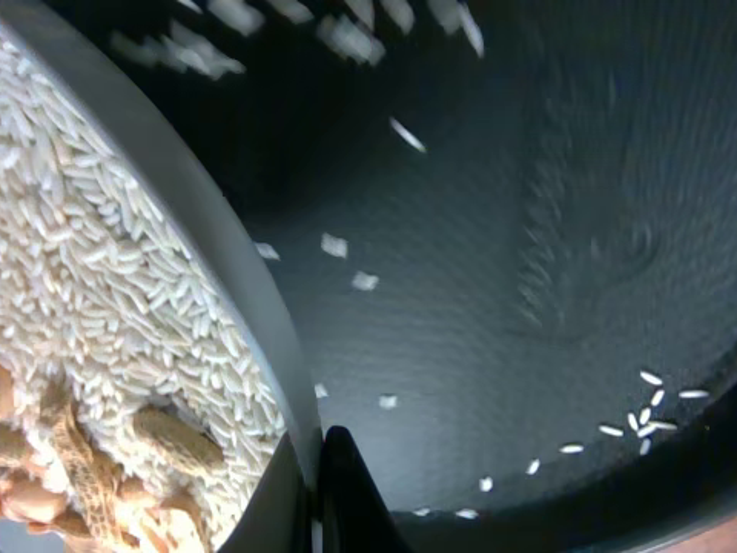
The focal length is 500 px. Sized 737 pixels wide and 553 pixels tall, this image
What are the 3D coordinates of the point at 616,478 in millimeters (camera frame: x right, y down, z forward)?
(84, 69, 178)

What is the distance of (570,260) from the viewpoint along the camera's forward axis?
0.148 m

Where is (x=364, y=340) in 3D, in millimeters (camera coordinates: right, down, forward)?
(-2, 23, 182)

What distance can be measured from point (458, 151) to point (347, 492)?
4.00 inches

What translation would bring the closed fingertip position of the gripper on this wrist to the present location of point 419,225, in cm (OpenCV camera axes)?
(2.5, -5.0, 6.0)

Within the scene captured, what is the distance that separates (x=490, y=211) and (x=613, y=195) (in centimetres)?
3.1

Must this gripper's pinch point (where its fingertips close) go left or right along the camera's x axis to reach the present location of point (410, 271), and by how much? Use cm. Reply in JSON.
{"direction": "right", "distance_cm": 2.3}

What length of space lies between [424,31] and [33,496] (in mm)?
175

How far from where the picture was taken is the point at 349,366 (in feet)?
0.621

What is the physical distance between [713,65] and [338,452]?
0.118 meters

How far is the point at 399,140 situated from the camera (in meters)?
0.144

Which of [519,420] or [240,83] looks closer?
[240,83]

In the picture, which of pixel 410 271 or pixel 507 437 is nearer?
pixel 410 271

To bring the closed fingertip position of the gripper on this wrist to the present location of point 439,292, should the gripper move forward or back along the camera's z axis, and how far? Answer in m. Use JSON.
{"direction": "forward", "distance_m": 0.069}

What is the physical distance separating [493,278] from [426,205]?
1.22 inches

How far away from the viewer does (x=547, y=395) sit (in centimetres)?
17.2

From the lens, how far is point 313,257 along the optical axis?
0.170 m

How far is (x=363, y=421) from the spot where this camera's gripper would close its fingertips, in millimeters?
109

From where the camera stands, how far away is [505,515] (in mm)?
199

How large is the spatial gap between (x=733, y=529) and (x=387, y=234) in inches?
6.31

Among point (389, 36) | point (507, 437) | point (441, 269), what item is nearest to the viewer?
point (389, 36)

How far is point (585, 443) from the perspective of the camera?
17.7cm

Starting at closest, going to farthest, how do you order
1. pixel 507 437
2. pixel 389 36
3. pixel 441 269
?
pixel 389 36 < pixel 441 269 < pixel 507 437

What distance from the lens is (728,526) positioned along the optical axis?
185 mm

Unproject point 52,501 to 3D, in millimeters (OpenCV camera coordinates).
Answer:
(-96, 69, 142)

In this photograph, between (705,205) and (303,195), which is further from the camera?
(303,195)

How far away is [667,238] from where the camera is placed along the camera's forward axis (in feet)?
0.457
